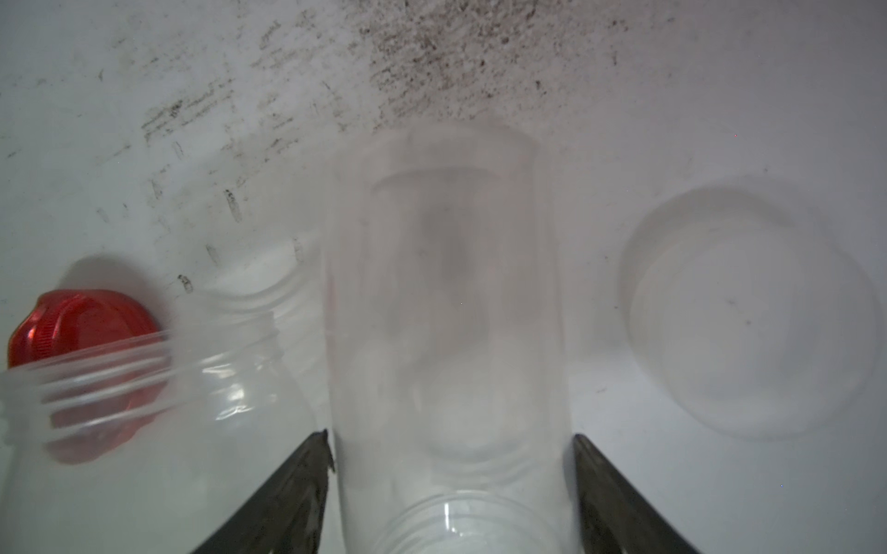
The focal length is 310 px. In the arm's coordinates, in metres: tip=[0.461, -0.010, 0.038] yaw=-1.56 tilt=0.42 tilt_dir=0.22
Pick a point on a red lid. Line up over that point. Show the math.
Red lid: pixel (81, 322)
Where the gripper would land: (455, 405)
Error right in the image ≈ -0.159 m
Error up in the image ≈ 0.029 m
Image right, in the arm's axes = (cos(yaw), sin(yaw)) = (cos(-1.56), sin(-1.56)) = (0.011, -1.000)
Image up, in the arm's axes = (-sin(yaw), cos(yaw)) = (1.000, 0.011)
Move = error right × image right + error up × image up = -0.159 × (0.011, -1.000) + 0.029 × (1.000, 0.011) = (0.027, 0.159) m
Goal = tip + move = (0.461, -0.010) + (0.027, 0.159) = (0.488, 0.149) m
Distance to move = √(0.027² + 0.159²) = 0.161 m
Lined up already (within 0.02 m)? 0.161 ≥ 0.02, so no
